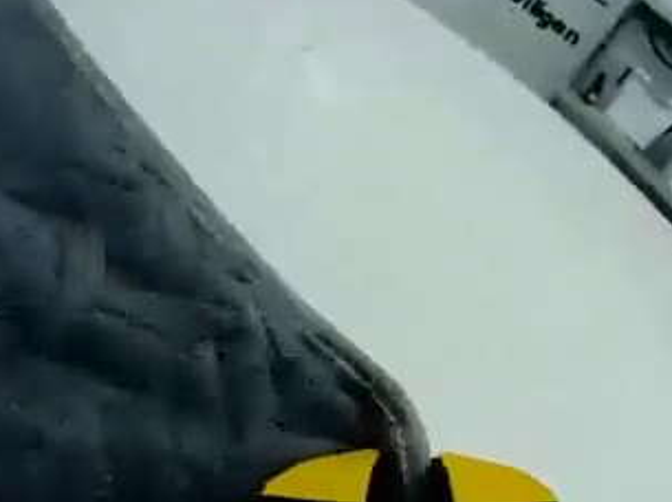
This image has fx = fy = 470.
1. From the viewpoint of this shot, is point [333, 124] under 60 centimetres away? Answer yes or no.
Yes.
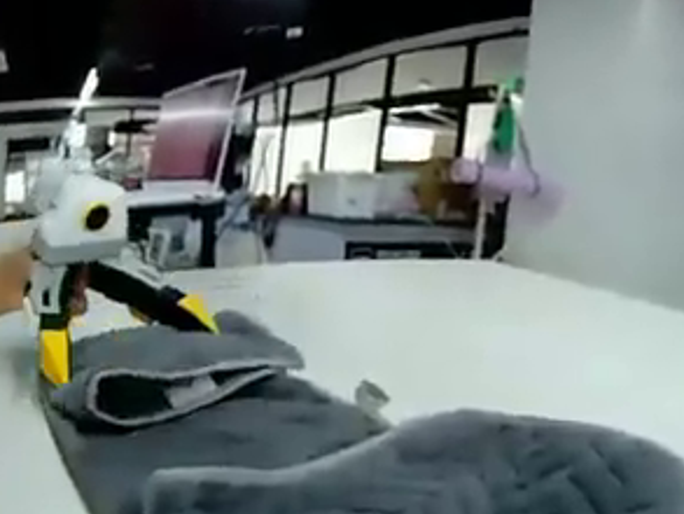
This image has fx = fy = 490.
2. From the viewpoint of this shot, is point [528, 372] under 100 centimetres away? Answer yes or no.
Yes.
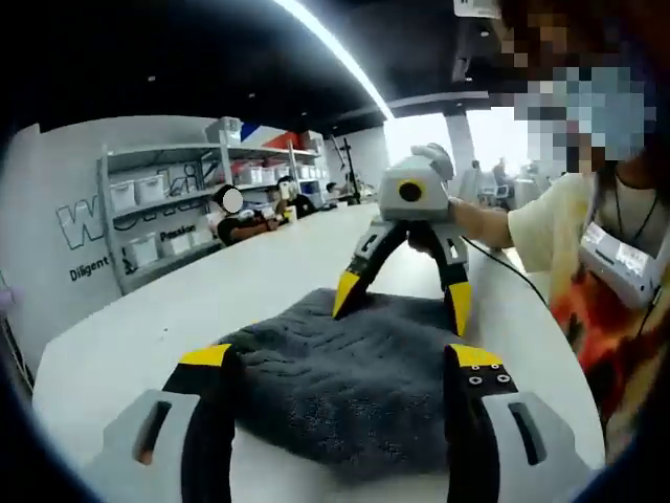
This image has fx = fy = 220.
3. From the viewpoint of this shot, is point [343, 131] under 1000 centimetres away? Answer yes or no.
Yes.
